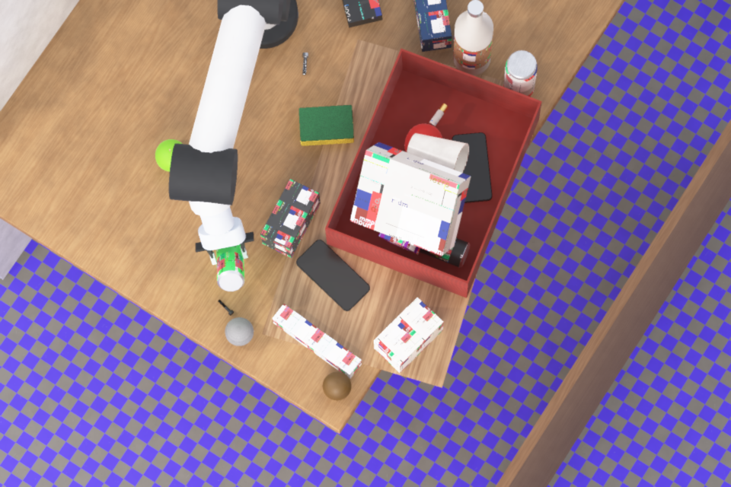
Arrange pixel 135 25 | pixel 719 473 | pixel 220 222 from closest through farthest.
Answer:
pixel 220 222 → pixel 135 25 → pixel 719 473

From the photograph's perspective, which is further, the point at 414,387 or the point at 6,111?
the point at 414,387

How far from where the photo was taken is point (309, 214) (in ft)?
17.141

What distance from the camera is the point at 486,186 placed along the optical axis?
5284 millimetres

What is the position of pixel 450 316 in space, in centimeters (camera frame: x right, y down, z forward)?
(16.8, 14.4, 522.9)

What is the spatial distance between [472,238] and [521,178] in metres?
0.861

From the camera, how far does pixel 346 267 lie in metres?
5.249

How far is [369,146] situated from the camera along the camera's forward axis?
5.314m

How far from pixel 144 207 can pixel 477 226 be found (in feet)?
2.200

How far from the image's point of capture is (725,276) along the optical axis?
6.034 metres

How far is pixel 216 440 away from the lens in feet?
19.541

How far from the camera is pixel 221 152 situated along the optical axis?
4.989m

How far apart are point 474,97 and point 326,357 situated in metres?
0.624

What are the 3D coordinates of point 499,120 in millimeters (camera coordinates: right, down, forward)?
(270, -248, 5328)

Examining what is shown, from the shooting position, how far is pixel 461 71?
523.2 centimetres

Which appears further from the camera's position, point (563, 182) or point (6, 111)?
point (563, 182)

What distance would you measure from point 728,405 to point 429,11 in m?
1.260
